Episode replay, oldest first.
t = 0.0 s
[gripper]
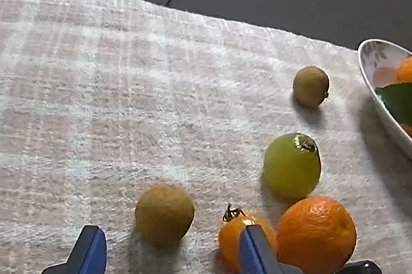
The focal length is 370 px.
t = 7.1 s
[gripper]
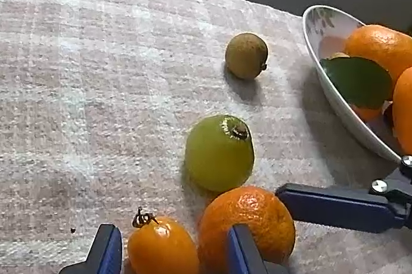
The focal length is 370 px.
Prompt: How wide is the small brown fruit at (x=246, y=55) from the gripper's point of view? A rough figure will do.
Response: 0.03 metres

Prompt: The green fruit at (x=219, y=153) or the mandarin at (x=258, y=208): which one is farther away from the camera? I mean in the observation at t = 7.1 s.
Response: the green fruit

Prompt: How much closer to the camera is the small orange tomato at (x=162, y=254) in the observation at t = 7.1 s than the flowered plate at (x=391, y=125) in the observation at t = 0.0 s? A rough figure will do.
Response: 0.11 metres

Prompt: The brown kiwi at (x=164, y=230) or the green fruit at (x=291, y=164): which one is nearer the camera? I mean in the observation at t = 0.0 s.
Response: the brown kiwi

